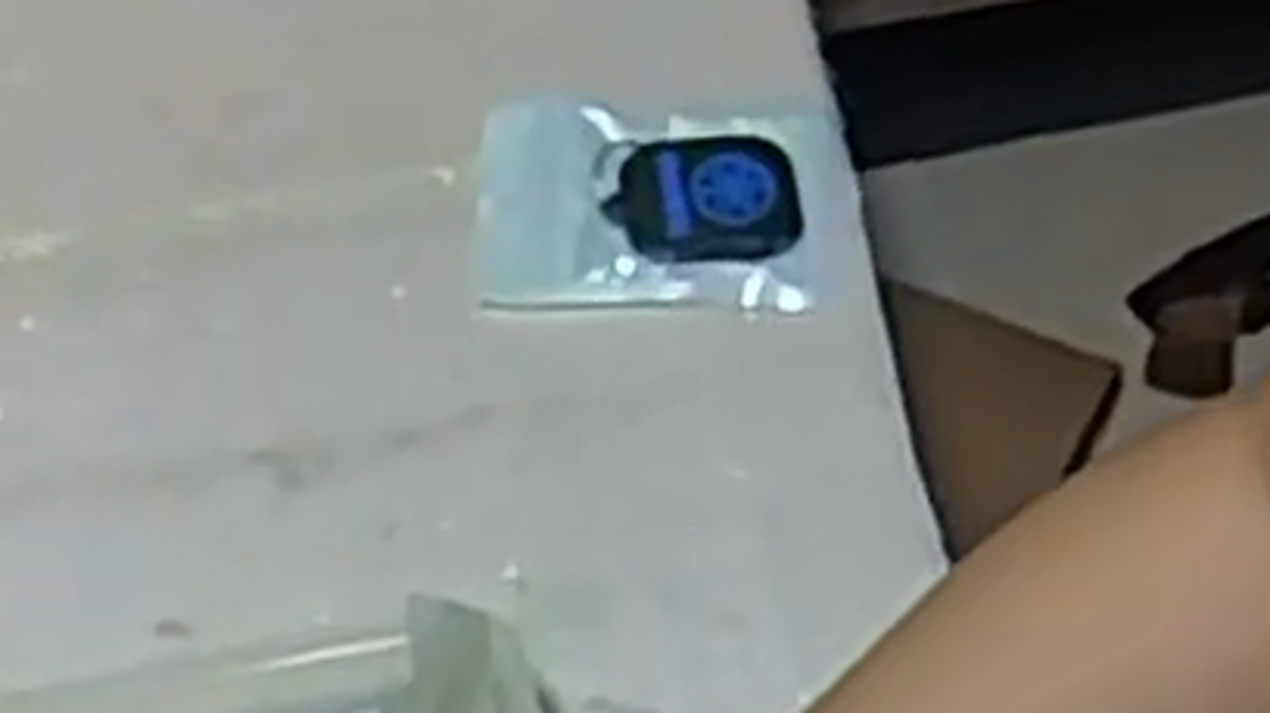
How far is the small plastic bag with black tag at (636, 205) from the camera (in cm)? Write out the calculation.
Edge pixels: (475, 196), (836, 196)
True size ≈ 10.1 cm
Size in pixels = 836 - 475 = 361 px
Focal length ≈ 2470 px
Distance from the camera = focal length · true size / size in pixels = 2470 · 10.1 / 361 = 69.1 cm
